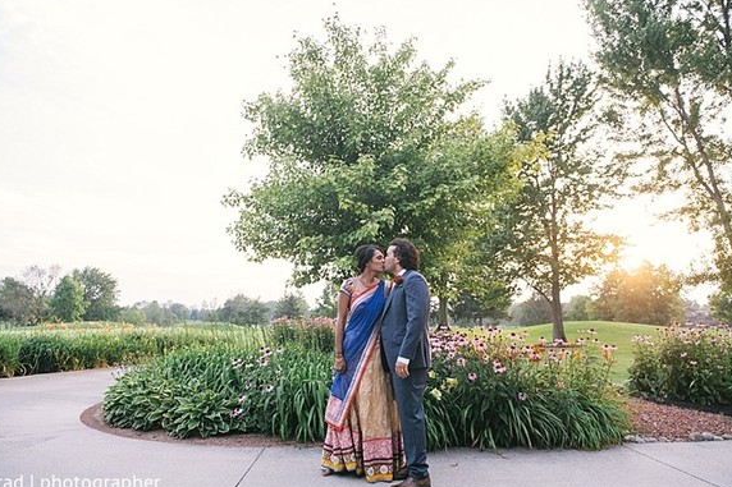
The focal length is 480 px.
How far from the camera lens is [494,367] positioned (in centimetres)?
481

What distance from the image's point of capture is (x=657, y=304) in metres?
41.9

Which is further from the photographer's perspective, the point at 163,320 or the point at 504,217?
the point at 504,217

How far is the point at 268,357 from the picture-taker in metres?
5.43

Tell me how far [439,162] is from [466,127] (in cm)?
338

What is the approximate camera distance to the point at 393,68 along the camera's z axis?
1250 centimetres

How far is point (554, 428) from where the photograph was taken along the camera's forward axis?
4.68 m

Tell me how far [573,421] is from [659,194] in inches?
575

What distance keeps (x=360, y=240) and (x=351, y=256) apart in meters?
0.54

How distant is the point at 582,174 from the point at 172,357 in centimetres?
1856

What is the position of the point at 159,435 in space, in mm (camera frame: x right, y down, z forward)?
(-2180, 2025, 5070)

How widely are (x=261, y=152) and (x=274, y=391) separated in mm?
9174

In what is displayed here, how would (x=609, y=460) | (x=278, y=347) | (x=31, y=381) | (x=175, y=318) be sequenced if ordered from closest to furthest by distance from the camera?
1. (x=609, y=460)
2. (x=278, y=347)
3. (x=31, y=381)
4. (x=175, y=318)

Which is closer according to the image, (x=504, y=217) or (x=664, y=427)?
(x=664, y=427)

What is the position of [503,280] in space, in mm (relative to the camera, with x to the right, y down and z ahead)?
(5729, 1542, 19983)

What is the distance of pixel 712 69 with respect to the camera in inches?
452

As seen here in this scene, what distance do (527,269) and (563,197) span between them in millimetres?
3503

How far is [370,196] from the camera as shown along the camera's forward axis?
35.0 feet

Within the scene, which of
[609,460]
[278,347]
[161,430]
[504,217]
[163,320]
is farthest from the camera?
[504,217]

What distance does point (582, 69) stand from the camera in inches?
806

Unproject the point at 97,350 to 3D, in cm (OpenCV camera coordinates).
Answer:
(-670, 269, 1203)

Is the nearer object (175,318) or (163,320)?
(175,318)

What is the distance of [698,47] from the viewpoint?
1266cm
